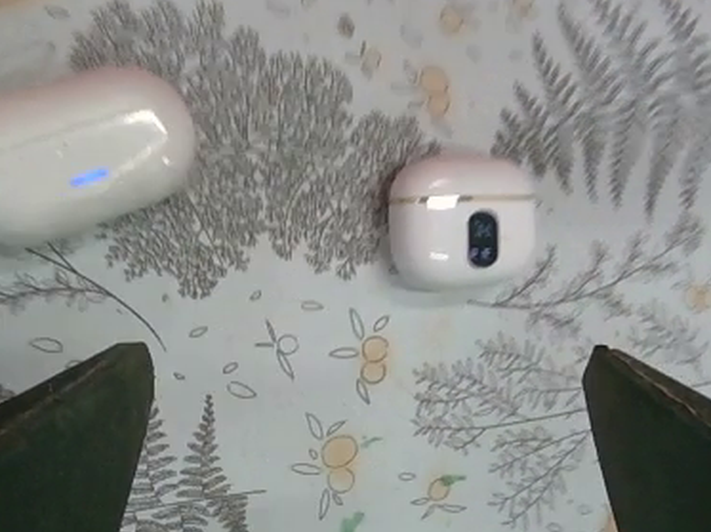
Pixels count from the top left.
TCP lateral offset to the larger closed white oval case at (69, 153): 3.1 inches left.
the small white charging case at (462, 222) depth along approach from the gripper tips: 3.5 inches.
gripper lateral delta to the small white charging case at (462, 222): 1.1 inches right.
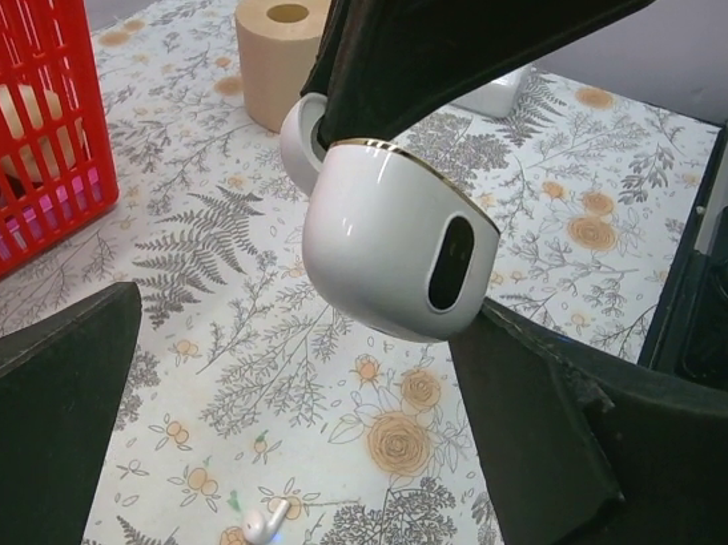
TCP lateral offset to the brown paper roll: 0.6 inches left.
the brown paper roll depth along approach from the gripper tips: 14.0 inches.
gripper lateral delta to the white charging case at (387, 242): 0.7 inches right.
